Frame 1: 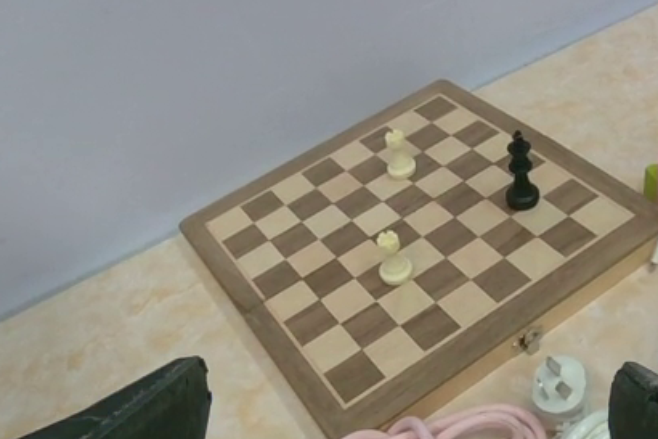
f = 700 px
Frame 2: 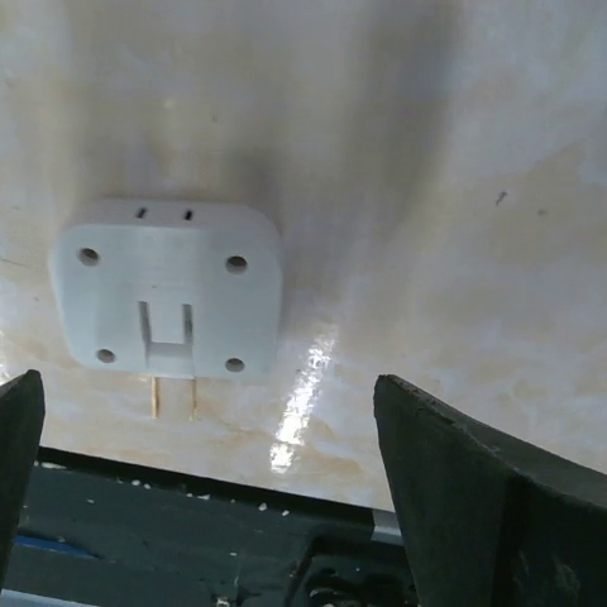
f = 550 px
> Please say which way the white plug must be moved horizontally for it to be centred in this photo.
Right.
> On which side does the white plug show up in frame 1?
Right.
